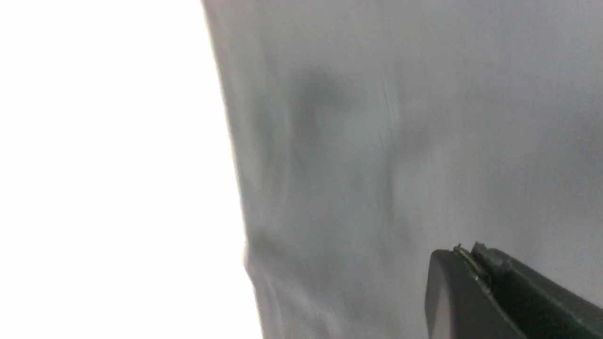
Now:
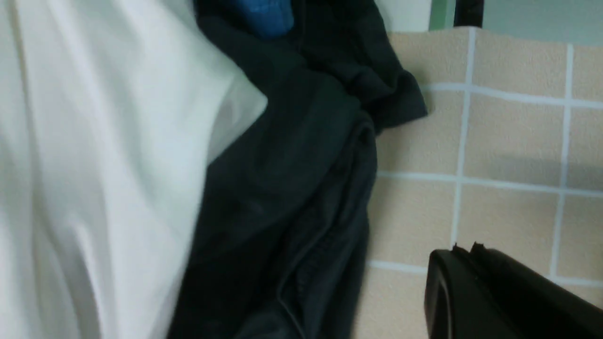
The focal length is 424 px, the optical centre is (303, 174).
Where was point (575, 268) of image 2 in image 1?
out of view
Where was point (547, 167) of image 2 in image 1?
out of view
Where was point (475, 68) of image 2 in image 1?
out of view
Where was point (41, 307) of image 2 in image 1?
out of view
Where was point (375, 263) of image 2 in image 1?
out of view
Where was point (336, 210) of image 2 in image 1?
out of view
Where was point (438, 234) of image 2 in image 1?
out of view
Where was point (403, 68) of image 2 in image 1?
out of view
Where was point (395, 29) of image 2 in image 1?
out of view
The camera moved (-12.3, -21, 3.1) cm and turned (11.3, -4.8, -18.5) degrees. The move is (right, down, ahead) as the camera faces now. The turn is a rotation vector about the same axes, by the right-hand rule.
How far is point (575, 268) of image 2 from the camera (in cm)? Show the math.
Match in image 1: out of view, so can't triangulate
Estimated depth ≈ 17.7 cm
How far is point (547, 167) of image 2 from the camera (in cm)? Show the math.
Match in image 1: out of view, so can't triangulate
Estimated depth ≈ 18.0 cm
